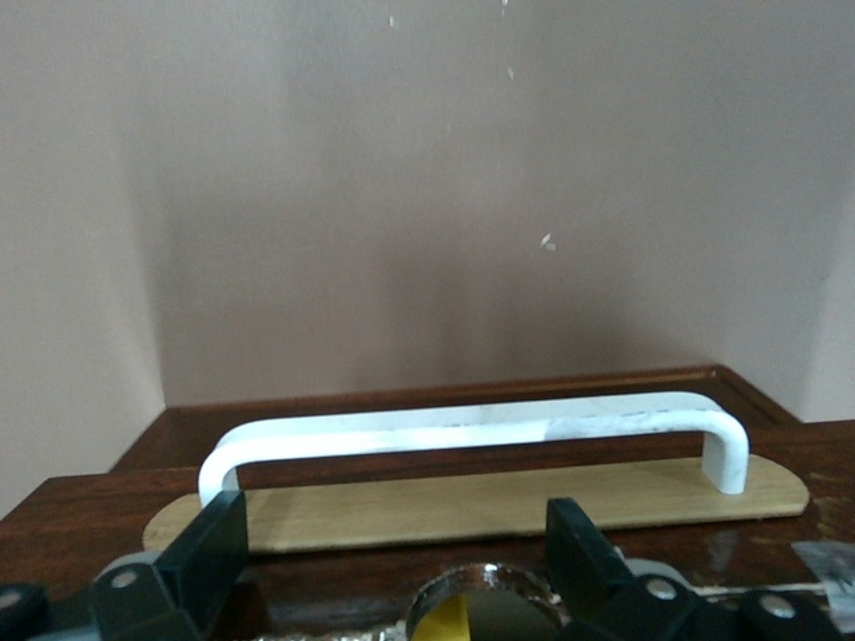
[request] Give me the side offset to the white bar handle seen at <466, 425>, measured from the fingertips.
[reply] Looks like 2.0 centimetres right.
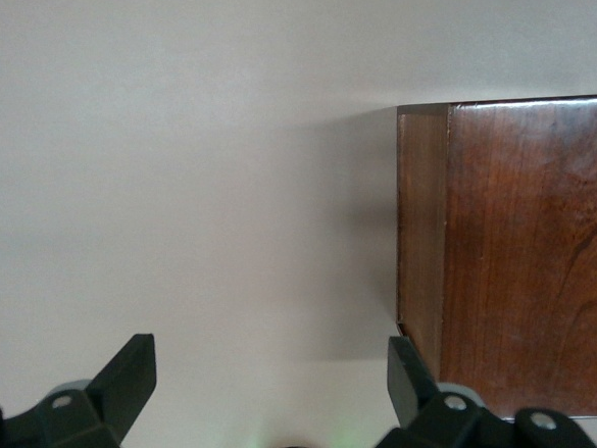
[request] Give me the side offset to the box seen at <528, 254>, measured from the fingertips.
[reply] Looks like 24.0 centimetres right.
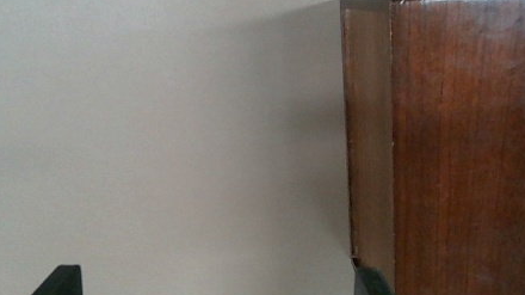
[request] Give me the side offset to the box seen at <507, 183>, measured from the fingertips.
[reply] Looks like 22.3 centimetres right.
